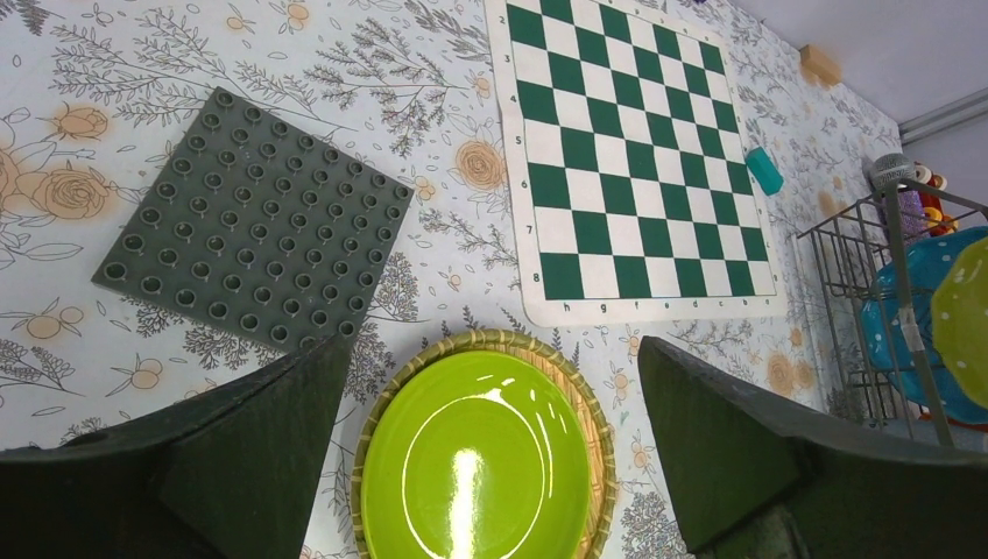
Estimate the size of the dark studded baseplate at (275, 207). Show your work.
Real size ≈ 12.4 cm
Edge pixels: (213, 325), (313, 137)
Size in pixels = √((313 − 213)² + (325 − 137)²) = 213 px
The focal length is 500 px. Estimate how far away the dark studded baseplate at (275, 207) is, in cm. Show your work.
Distance from the camera = focal length × real size / size in pixels = 500 × 12.4 / 213 = 29.1 cm
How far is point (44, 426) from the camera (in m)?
0.221
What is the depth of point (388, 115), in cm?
34.3
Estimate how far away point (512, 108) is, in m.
0.398
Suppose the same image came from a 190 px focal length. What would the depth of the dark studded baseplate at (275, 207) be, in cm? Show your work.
Distance from the camera = focal length × real size / size in pixels = 190 × 12.4 / 213 = 11.1 cm
